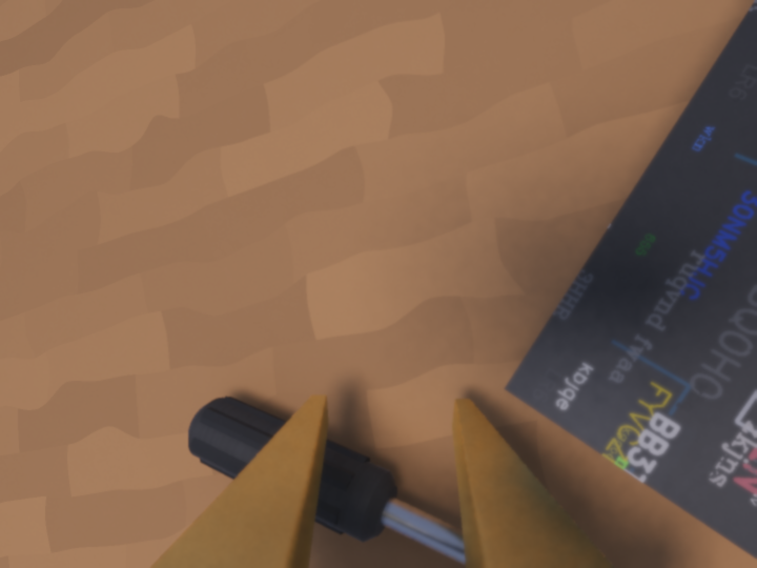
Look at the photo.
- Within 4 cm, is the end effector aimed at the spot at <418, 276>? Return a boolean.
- True
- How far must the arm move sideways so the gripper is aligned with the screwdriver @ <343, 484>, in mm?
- Roughly 12 mm to the left for the screwdriver @ <343, 484>.
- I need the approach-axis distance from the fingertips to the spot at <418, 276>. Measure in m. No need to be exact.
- 0.03 m or so.
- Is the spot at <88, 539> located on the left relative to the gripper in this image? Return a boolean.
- True
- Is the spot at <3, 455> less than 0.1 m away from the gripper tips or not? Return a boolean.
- False
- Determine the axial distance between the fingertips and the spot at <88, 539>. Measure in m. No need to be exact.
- Looks like 0.01 m.
